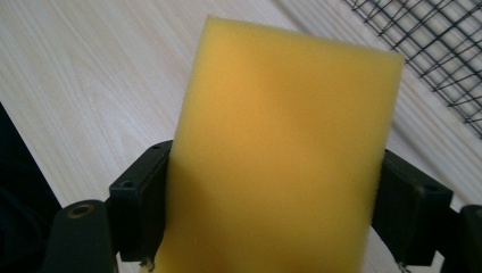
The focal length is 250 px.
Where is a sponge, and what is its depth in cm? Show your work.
Position in the image: (279, 154)
Edges: (174, 141), (378, 183)
Span in the image = sqrt((378 - 174)^2 + (183 - 141)^2) = 208 px
True span ≈ 6.8 cm
Distance = focal length * true span / span in the image = 250 * 6.8 / 208 = 8.2 cm
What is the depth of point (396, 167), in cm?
7.5
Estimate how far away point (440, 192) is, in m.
0.06
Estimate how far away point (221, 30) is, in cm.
7.8
